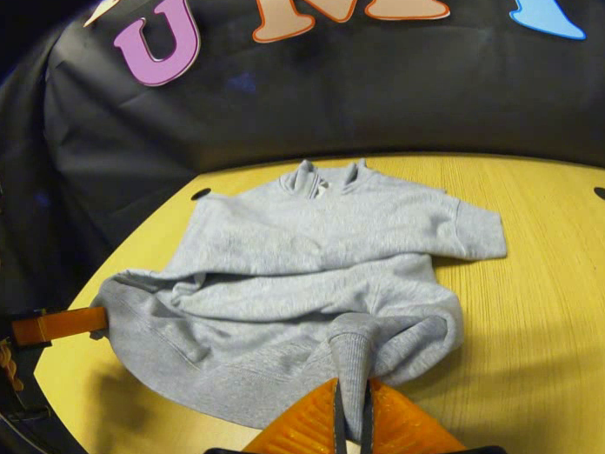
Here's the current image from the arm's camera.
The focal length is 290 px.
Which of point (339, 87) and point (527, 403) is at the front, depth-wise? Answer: Point (527, 403)
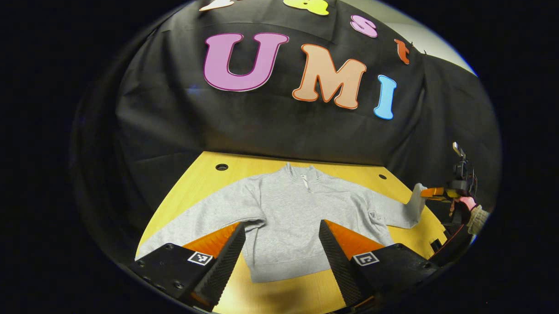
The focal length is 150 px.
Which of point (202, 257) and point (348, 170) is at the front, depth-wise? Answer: Point (202, 257)
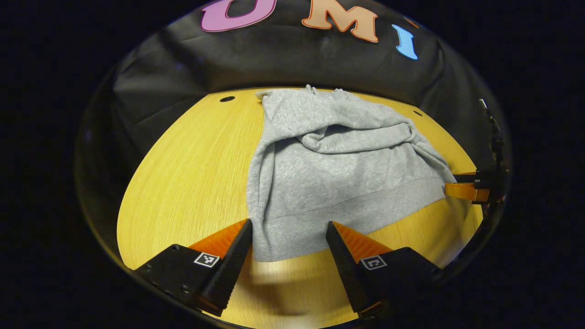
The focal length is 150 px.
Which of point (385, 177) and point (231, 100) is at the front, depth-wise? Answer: Point (385, 177)
